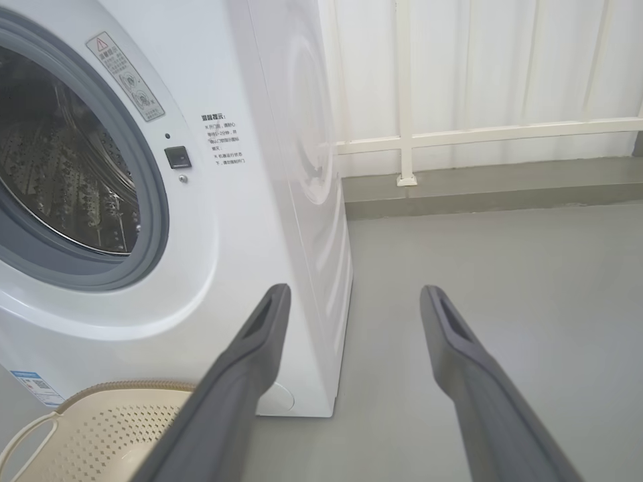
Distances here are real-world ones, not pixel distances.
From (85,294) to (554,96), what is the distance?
1.280 meters

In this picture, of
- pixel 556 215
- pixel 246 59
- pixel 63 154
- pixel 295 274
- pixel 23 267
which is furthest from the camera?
pixel 556 215

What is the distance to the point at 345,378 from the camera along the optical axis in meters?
0.613

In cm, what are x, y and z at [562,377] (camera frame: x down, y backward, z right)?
(23.2, -52.6, 40.7)

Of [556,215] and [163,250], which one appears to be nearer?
[163,250]

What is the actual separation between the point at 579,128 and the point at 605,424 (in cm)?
90.6

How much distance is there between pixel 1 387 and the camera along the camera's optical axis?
74.8cm

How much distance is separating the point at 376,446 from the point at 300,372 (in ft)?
0.560

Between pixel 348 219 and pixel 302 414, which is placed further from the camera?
pixel 348 219

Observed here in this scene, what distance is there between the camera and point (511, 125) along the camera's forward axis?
1026 millimetres

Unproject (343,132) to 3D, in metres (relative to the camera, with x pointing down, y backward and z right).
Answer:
(-0.368, -1.124, 0.075)

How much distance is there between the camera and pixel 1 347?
0.556 metres

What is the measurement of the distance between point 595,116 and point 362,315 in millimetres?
990

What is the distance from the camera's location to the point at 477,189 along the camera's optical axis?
1.058m

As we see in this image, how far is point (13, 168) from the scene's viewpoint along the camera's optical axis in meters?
0.492

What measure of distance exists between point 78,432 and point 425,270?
754 millimetres

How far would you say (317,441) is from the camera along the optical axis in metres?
0.521

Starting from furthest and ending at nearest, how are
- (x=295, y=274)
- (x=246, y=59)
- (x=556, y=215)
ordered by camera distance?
(x=556, y=215)
(x=295, y=274)
(x=246, y=59)

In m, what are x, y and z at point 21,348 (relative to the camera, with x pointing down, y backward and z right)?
(0.174, -0.547, -0.486)

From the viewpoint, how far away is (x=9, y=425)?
65.3cm

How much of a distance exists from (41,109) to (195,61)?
0.402m

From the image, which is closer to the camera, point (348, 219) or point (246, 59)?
point (246, 59)

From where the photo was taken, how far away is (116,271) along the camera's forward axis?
1.466 ft
